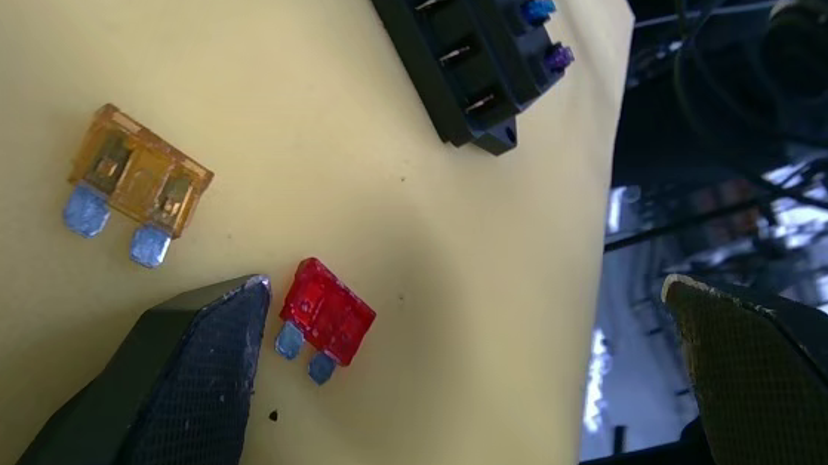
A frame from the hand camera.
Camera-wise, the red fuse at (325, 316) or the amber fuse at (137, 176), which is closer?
the amber fuse
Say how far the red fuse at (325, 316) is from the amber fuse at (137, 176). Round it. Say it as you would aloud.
four centimetres
